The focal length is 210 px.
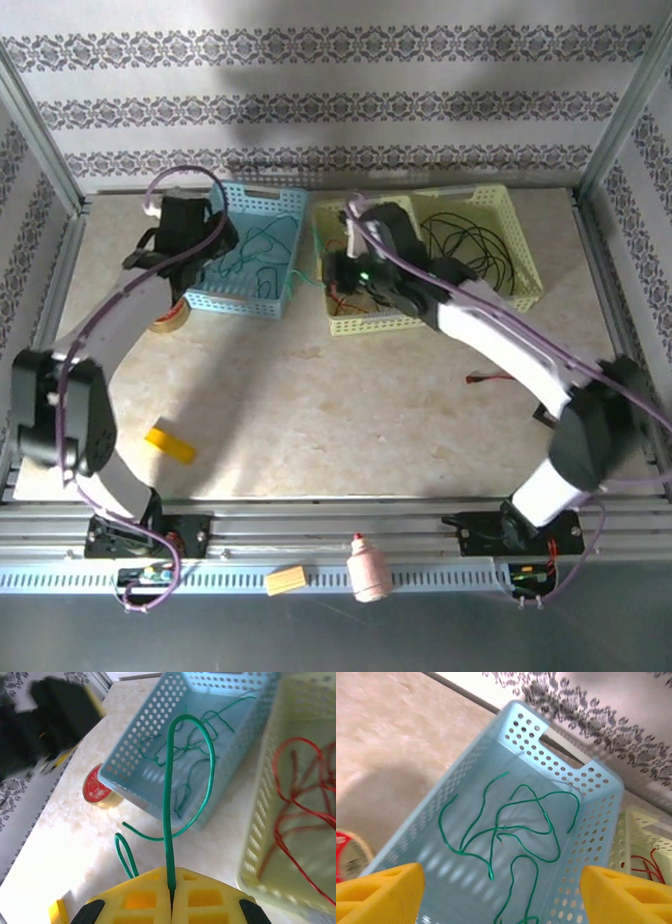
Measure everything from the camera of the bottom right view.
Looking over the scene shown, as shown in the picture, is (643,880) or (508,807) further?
(508,807)

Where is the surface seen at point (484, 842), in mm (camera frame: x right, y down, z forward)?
(-21, 59, 282)

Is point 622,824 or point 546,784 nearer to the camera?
point 622,824

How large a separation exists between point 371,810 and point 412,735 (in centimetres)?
12.4

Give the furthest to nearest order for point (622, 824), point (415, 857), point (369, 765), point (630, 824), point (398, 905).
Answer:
1. point (630, 824)
2. point (622, 824)
3. point (369, 765)
4. point (415, 857)
5. point (398, 905)

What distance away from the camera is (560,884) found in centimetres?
28.2

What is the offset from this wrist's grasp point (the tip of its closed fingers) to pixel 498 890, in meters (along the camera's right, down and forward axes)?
(-0.003, 0.084, 0.172)

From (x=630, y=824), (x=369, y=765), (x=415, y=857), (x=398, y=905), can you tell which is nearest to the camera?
(x=398, y=905)

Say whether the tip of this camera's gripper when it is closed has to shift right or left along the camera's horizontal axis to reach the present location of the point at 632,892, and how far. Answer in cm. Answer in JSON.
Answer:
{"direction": "right", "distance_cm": 4.5}

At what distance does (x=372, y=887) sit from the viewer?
0.071 metres

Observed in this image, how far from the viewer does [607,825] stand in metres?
0.276

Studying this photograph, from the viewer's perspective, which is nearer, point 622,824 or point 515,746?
point 622,824

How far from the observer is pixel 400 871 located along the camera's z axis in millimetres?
81

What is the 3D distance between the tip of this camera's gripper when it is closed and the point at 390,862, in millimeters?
150

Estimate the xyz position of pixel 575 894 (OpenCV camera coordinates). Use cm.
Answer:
(9.0, 11.4, 24.7)

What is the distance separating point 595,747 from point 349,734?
409 millimetres

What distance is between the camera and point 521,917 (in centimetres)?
26.5

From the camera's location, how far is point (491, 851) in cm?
28.0

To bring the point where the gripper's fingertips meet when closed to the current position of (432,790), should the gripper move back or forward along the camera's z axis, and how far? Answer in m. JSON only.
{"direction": "forward", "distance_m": 0.105}

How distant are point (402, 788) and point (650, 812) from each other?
491 mm

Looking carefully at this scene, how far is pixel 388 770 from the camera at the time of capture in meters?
0.273

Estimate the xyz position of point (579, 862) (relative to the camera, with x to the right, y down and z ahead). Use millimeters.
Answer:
(106, 84, 277)

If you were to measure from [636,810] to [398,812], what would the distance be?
0.330 m

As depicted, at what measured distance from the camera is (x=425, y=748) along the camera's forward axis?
11.92 inches

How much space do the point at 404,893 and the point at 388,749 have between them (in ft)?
0.851

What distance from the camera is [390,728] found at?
0.295 metres

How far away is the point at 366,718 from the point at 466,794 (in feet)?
0.583
